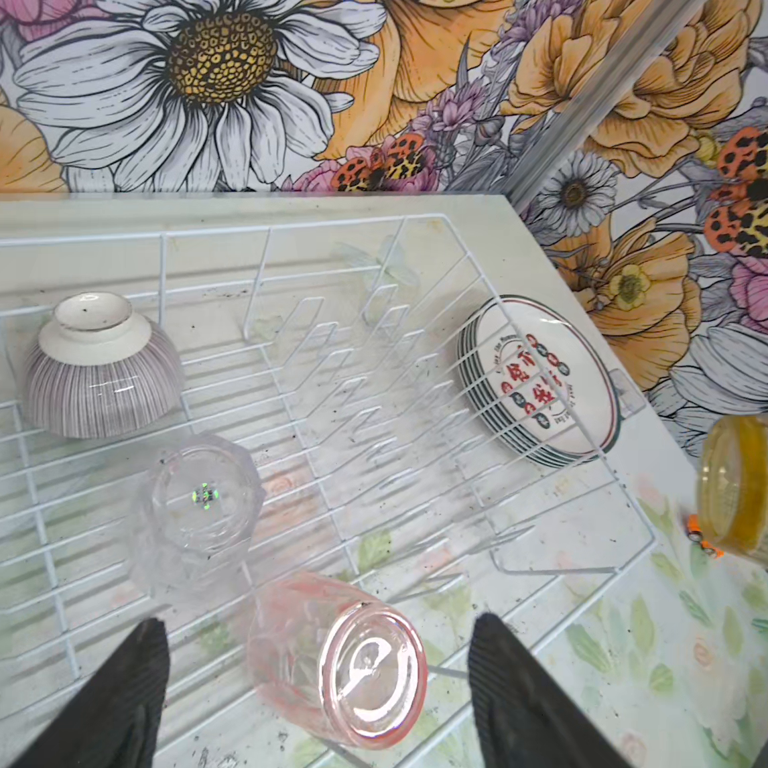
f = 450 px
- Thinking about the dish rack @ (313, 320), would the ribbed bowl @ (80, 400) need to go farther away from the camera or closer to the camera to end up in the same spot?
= farther
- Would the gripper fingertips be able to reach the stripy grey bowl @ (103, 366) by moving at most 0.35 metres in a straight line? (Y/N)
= Y.
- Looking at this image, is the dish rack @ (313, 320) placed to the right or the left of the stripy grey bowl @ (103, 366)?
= right
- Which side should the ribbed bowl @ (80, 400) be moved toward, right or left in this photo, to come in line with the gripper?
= right
